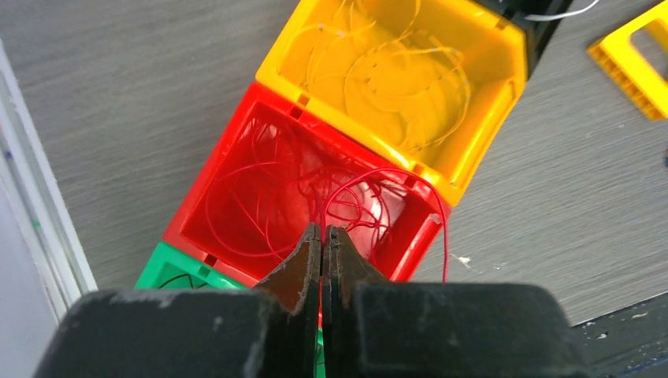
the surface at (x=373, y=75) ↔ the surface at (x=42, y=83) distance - 282 mm
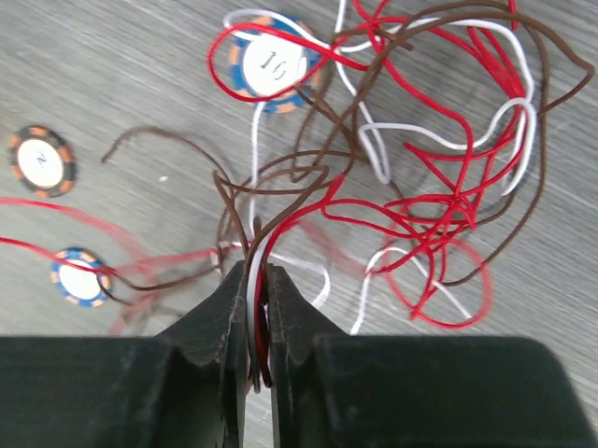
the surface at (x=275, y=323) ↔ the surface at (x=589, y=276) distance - 167 mm
